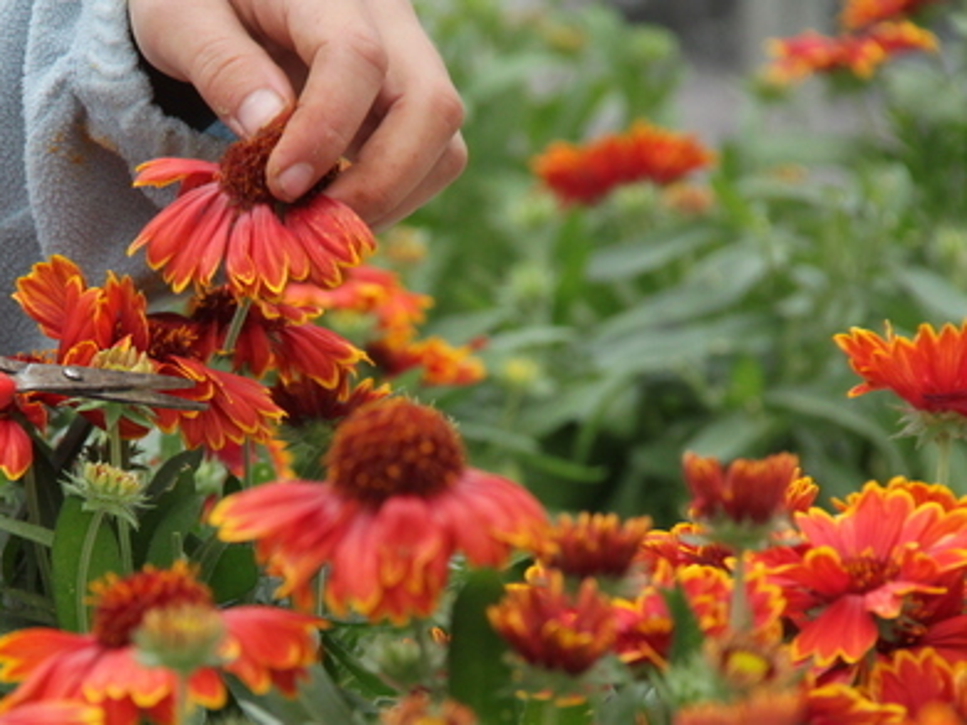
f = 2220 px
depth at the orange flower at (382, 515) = 515 millimeters
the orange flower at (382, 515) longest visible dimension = 72 millimeters
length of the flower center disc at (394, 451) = 32 millimeters
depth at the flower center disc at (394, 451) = 517 millimeters
